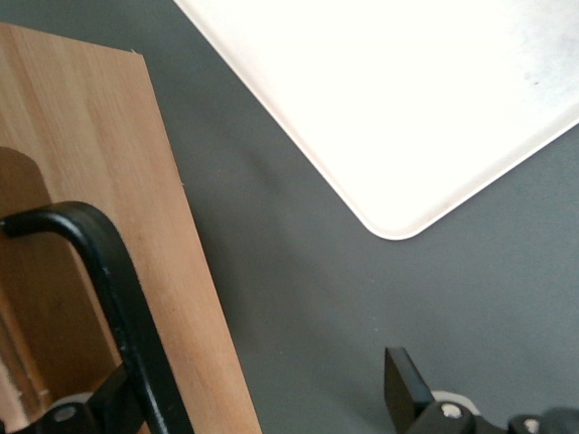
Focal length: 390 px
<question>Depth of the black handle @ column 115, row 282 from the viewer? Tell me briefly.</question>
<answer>About 4.3 inches from the camera.</answer>
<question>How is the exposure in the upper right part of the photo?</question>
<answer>It is overexposed, with the pale surface there washed out to almost pure white.</answer>
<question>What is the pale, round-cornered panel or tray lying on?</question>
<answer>It appears to be on a plain dark grey surface.</answer>
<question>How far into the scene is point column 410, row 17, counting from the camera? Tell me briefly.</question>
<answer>Around 12.4 inches.</answer>
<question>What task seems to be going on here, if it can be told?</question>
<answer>Unclear; nothing is visibly being gripped.</answer>
